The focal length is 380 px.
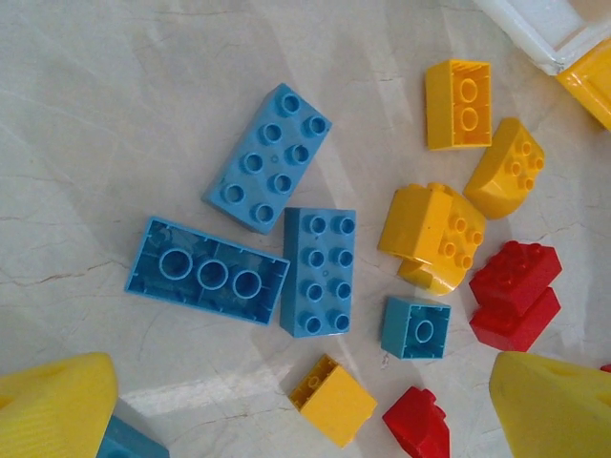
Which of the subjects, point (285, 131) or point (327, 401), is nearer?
point (285, 131)

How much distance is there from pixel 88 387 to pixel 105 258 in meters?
0.09

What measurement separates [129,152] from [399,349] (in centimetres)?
16.8

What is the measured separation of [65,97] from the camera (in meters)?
0.15

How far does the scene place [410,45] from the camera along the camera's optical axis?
0.22 m

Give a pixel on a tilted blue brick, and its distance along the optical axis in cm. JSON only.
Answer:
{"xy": [268, 156], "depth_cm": 17.0}

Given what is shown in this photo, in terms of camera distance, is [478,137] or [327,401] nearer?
[327,401]

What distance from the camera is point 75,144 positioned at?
0.505ft

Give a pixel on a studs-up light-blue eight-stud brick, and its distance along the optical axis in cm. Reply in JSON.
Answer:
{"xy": [319, 272], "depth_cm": 18.4}

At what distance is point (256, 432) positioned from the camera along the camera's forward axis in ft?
0.65

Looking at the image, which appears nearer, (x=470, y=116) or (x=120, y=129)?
(x=120, y=129)

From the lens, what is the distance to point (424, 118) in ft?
0.75

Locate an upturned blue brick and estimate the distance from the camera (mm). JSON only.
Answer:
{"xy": [205, 272], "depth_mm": 163}

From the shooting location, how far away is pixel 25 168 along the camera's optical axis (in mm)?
148

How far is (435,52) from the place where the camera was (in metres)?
0.23

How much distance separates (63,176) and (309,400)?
0.15 m

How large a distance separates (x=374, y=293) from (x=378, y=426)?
8.4 cm

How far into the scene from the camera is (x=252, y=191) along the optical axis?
167 mm

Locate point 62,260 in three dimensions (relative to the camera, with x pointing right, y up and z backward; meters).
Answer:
(-0.099, -0.012, -0.155)

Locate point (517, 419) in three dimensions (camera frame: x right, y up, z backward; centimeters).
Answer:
(4.8, -4.2, -8.2)

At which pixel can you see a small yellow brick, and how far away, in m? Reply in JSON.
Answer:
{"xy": [333, 399], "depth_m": 0.197}

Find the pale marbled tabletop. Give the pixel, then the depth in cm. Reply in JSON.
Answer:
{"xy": [105, 87], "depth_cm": 15.7}
